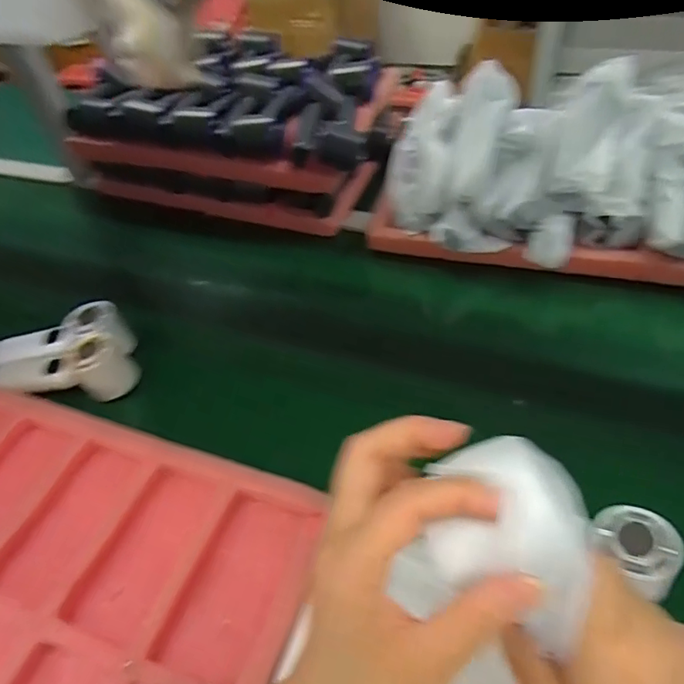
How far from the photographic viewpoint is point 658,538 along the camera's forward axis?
37.9cm

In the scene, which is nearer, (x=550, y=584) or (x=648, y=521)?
(x=550, y=584)

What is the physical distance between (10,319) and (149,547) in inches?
41.11

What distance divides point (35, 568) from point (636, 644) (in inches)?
17.12

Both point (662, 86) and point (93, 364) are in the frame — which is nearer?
point (93, 364)

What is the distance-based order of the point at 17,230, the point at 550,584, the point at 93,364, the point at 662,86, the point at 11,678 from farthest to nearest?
1. the point at 662,86
2. the point at 17,230
3. the point at 93,364
4. the point at 11,678
5. the point at 550,584

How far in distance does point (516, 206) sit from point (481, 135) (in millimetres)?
98

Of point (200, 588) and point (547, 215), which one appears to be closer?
point (200, 588)

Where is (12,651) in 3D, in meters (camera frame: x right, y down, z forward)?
(-0.241, 0.227, 0.384)

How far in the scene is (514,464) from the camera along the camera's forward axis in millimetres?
218

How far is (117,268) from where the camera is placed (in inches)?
34.62

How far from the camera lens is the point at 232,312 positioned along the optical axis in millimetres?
960

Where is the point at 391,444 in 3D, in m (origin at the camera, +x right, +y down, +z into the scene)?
(0.023, 0.048, 0.244)

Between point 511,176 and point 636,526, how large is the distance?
1.426ft

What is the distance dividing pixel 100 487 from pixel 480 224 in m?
0.517

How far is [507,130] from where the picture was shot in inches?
26.43

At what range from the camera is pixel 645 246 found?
629 millimetres

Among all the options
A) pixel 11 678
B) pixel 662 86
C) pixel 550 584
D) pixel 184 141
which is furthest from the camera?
pixel 662 86

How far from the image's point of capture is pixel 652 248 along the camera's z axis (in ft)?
2.049

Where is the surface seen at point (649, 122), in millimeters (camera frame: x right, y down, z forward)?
(368, -263, 627)

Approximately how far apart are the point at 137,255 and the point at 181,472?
1.721 feet

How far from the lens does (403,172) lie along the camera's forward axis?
2.427 feet

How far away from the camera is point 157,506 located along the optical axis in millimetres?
455
